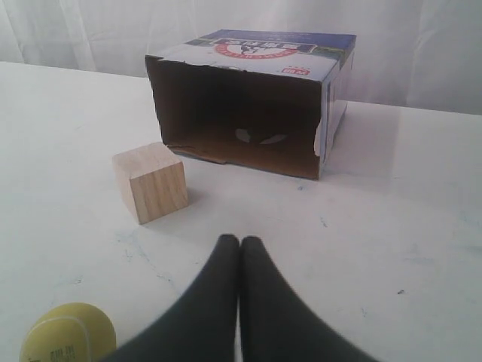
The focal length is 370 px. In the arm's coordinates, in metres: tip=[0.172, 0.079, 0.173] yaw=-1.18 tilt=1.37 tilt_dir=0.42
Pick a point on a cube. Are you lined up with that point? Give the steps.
Cube: pixel (149, 171)
Where the gripper would land if lowered straight down: below the image
Error right in the image ~ -0.101 m
Error up in the image ~ 0.240 m
Image right, in the arm's axes = (cos(yaw), sin(yaw)) = (cos(-1.18), sin(-1.18)) = (0.381, -0.925)
Image up, in the arm's axes = (-sin(yaw), cos(yaw)) = (0.925, 0.381)
Move = error right * image right + error up * image up = -0.101 * (0.381, -0.925) + 0.240 * (0.925, 0.381) = (0.184, 0.185) m
New position = tip + move = (0.172, 0.079) + (0.184, 0.185) = (0.356, 0.264) m
Length of the move = sqrt(0.184**2 + 0.185**2) = 0.261 m
Lined up (within 0.02 m)? 0.261 >= 0.02, so no
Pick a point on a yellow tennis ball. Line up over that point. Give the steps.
Yellow tennis ball: pixel (76, 332)
Where the gripper would land if lowered straight down: below the image
Error right in the image ~ -0.112 m
Error up in the image ~ 0.060 m
Image right, in the arm's axes = (cos(yaw), sin(yaw)) = (cos(-1.18), sin(-1.18)) = (0.381, -0.925)
Image up, in the arm's axes = (-sin(yaw), cos(yaw)) = (0.925, 0.381)
Move = error right * image right + error up * image up = -0.112 * (0.381, -0.925) + 0.060 * (0.925, 0.381) = (0.013, 0.126) m
New position = tip + move = (0.172, 0.079) + (0.013, 0.126) = (0.185, 0.205) m
Length of the move = sqrt(0.013**2 + 0.126**2) = 0.127 m
Lined up before the move (within 0.02 m)? 0.127 >= 0.02, so no
